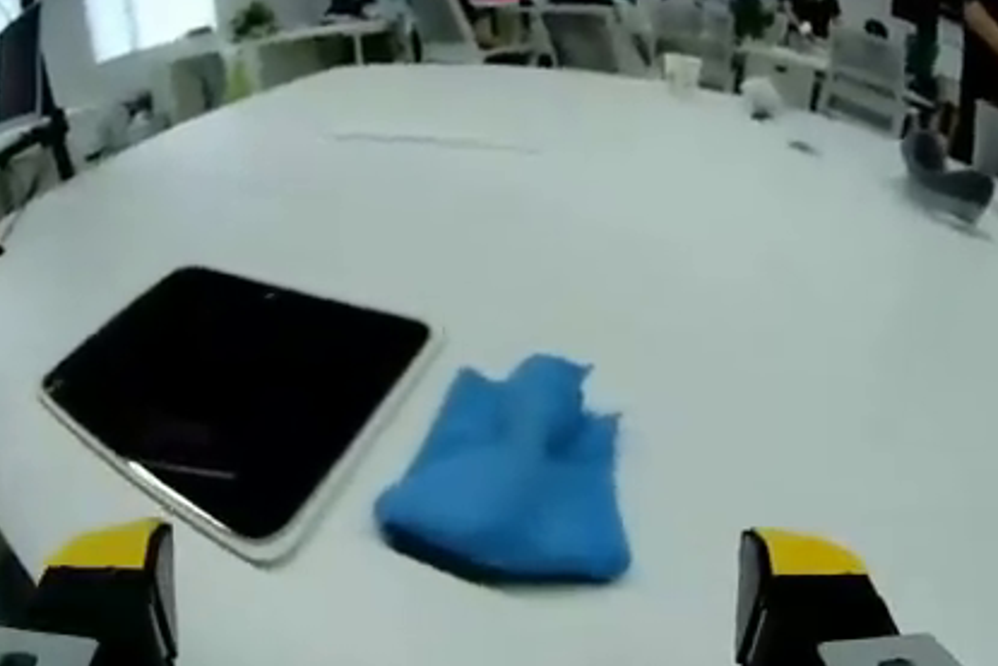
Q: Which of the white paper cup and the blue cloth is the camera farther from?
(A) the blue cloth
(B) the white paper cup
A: B
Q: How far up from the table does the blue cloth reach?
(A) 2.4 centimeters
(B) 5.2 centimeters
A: A
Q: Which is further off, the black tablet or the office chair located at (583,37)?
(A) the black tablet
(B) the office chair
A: B
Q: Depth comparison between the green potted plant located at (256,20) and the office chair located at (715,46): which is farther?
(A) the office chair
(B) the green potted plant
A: B
